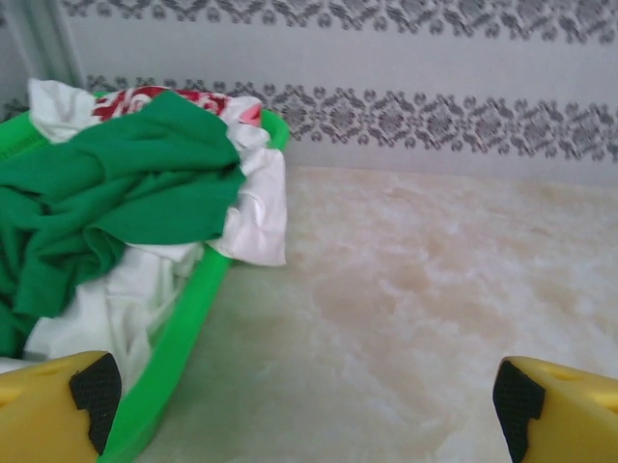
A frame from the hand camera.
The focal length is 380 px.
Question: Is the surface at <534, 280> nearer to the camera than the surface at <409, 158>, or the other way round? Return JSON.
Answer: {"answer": "surface at <534, 280>"}

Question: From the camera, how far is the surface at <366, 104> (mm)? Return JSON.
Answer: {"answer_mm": 458}

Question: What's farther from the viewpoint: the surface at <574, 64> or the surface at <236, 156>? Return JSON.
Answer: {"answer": "surface at <574, 64>"}

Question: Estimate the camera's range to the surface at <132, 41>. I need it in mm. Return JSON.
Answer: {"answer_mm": 428}

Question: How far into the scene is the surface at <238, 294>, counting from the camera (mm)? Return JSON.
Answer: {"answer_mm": 333}

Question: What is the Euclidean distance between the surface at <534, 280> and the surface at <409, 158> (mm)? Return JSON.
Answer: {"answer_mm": 215}

